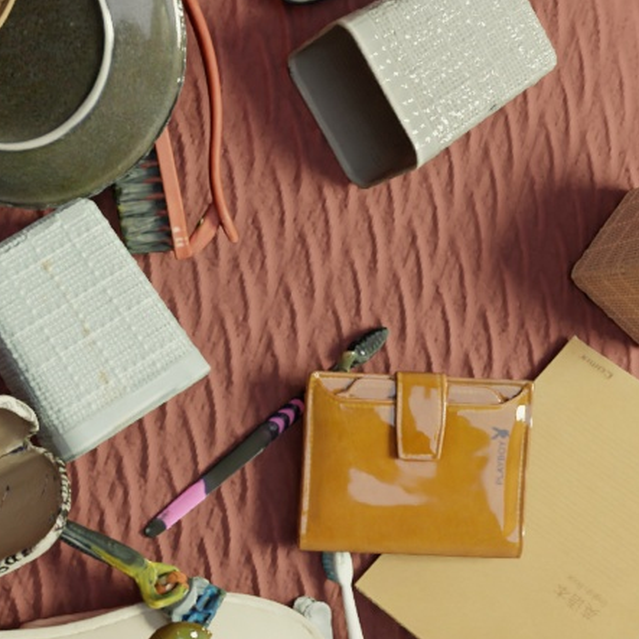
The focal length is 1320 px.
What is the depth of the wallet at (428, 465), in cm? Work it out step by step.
Endpoints: (302, 465), (527, 465)
True size ≈ 12.9 cm
Size in the image = 527 - 302 = 225 px
Distance = focal length * true size / size in the image = 1320 * 12.9 / 225 = 75.7 cm
